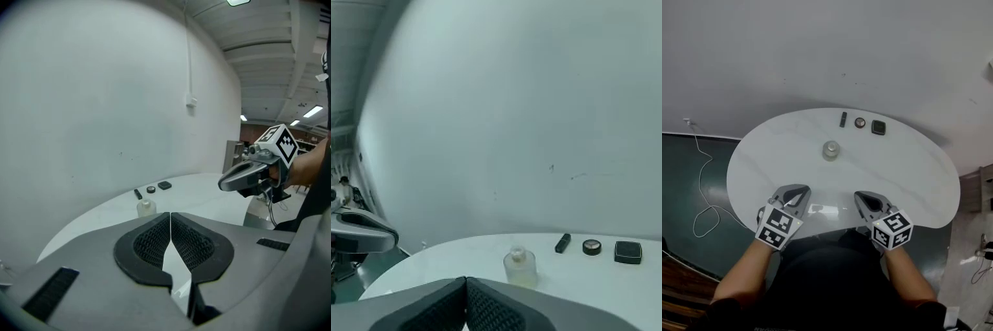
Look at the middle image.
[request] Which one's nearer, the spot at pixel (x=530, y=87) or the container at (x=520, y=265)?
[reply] the container at (x=520, y=265)
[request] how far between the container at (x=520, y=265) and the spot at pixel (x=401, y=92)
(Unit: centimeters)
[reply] 119 cm
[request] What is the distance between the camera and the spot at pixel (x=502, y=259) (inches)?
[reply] 16 in
